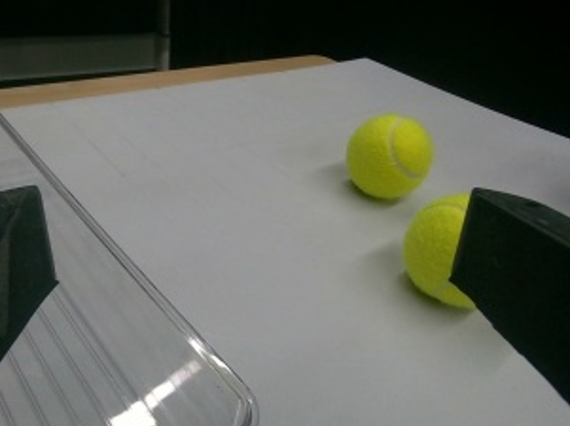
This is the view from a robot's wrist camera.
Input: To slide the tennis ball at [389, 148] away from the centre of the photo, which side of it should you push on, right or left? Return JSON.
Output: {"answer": "left"}
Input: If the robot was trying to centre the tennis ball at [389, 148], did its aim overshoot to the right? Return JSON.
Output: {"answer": "no"}
